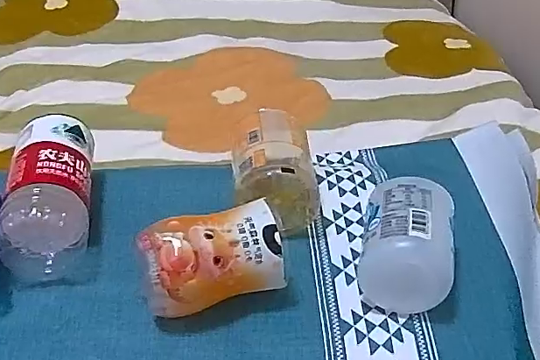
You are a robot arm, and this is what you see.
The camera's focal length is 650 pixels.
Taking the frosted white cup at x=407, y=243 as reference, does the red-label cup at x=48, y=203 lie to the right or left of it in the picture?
left

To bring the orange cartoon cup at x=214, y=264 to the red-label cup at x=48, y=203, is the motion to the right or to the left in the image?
left

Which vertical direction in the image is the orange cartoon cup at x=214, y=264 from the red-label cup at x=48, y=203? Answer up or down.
down

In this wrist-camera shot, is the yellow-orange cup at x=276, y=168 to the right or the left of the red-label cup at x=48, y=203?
right

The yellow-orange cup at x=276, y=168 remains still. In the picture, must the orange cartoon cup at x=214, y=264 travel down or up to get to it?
up

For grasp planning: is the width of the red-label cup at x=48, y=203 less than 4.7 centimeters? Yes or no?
no

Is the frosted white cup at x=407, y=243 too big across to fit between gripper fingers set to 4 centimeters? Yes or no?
yes

